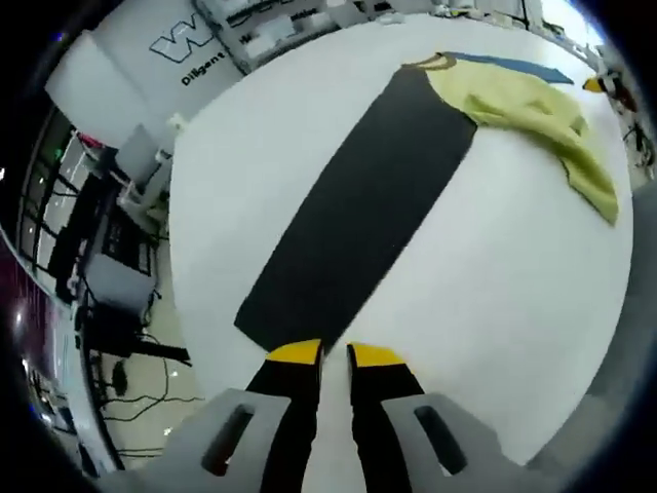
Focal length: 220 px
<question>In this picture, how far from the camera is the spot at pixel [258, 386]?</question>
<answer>66 mm.</answer>
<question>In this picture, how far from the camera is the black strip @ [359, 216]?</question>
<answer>191 mm.</answer>
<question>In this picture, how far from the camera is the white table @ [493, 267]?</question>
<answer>135 mm.</answer>
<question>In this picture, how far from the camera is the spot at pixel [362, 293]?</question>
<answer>161 mm.</answer>
